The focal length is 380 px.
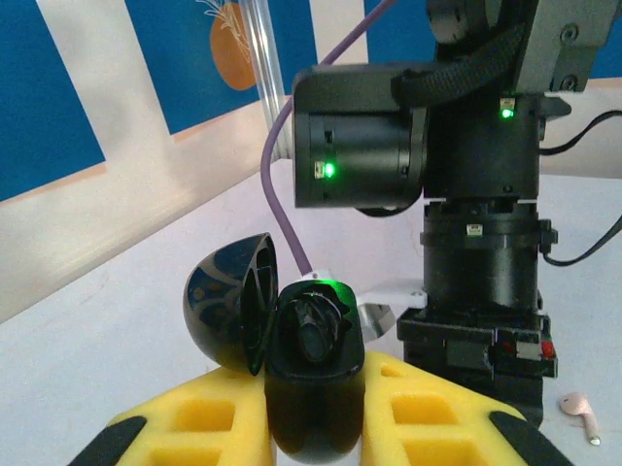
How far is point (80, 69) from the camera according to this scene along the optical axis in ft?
1.746

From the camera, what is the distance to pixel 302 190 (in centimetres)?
17.7

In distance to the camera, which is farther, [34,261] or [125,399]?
[34,261]

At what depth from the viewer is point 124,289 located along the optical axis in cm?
48.8

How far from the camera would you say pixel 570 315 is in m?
0.332

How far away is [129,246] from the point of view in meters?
0.626

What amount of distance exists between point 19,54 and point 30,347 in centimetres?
35.8

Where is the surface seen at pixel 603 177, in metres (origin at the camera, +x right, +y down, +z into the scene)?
(0.457, -0.087, 0.593)

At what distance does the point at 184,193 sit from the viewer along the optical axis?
0.703 m

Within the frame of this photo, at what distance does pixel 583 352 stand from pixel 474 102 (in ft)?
0.787

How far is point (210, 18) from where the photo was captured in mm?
704

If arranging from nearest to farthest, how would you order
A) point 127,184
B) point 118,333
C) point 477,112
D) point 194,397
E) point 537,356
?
point 194,397 < point 537,356 < point 477,112 < point 118,333 < point 127,184

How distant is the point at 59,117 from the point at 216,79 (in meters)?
0.301

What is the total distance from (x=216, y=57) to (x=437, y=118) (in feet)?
2.136

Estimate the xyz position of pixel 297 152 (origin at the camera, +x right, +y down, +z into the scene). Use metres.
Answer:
(-0.006, -0.035, 0.170)

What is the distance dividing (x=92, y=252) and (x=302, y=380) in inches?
23.94

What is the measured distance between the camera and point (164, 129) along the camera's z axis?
2.146ft

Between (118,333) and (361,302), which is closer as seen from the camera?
(361,302)

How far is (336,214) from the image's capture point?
580mm

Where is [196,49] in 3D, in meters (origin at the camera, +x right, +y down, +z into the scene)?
(-0.208, -0.333, 0.688)

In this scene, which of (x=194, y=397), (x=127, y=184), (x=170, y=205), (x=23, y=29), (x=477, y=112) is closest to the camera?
(x=194, y=397)

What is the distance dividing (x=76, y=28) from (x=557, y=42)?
0.603m

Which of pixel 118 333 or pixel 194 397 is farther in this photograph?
pixel 118 333
